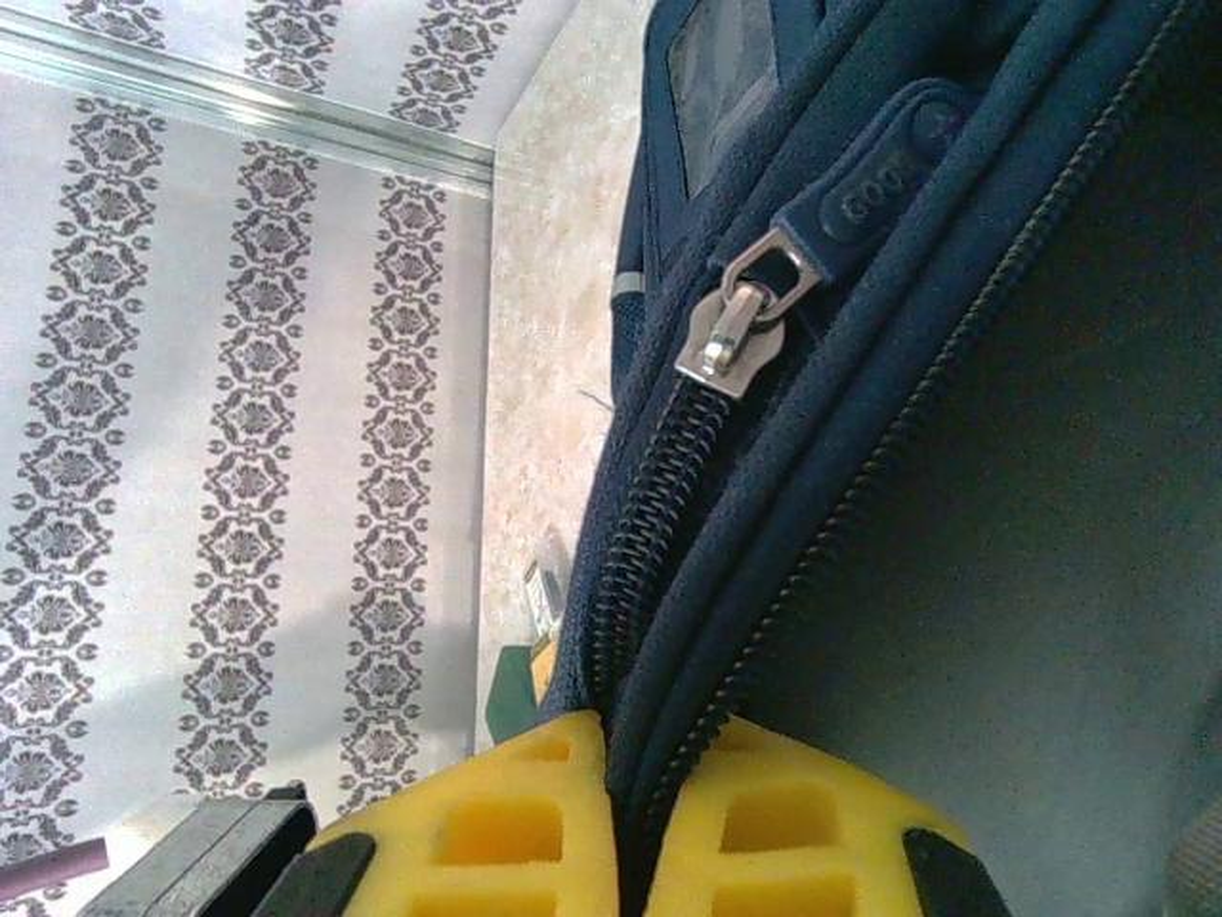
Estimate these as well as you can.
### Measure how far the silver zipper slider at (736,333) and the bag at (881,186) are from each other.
2.1 cm

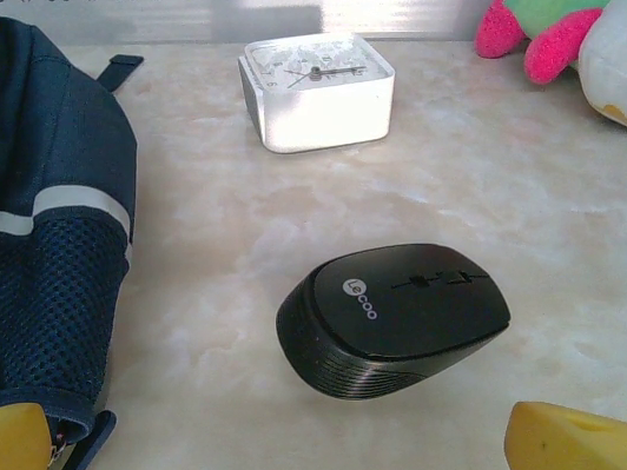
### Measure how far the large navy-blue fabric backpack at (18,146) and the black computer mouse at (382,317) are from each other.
16.9 cm

